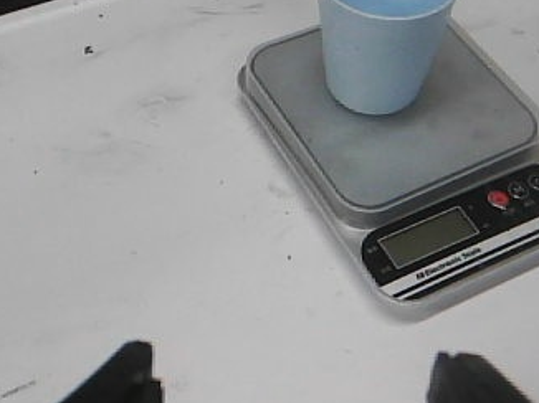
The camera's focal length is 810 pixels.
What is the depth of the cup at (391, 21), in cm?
41.8
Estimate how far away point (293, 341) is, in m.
0.429
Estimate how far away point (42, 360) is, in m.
0.416
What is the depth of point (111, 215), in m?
0.473
